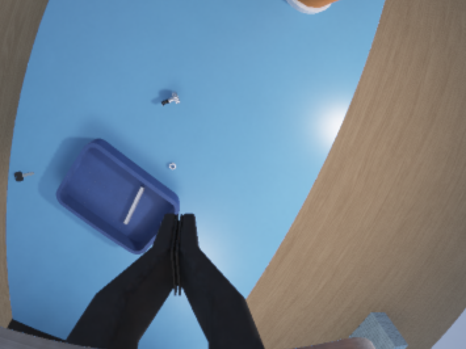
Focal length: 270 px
Test item: indicate whether the key located at (21, 176) is located left or right of the gripper.
left

Which is closer to the manipulator's fingertips, the tray located at (114, 196) or the bolt located at (171, 99)?
the bolt

Estimate how much forward motion is left before the fingertips draw even with the driver bit located at (134, 204).
11.2 in

I need the approach-axis distance from the fingertips to the key located at (21, 176).
10.9 in

Looking at the gripper, is the driver bit located at (134, 204) off to its left or its right?
left

How far is the spot at (117, 186) displaced sideways from the gripper fingers?
left 4.9 in

